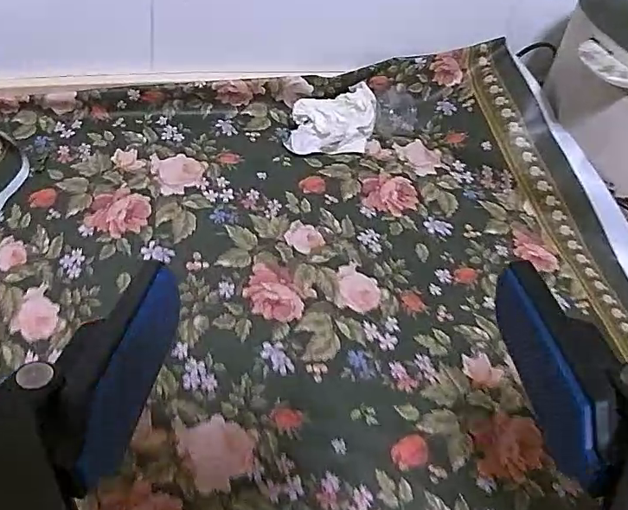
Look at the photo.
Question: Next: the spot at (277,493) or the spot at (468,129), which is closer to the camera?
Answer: The spot at (277,493).

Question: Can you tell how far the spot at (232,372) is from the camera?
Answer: 14.5 inches.

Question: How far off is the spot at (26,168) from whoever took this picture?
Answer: 17.5 inches.

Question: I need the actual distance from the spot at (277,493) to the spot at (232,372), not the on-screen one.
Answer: 3.7 inches.

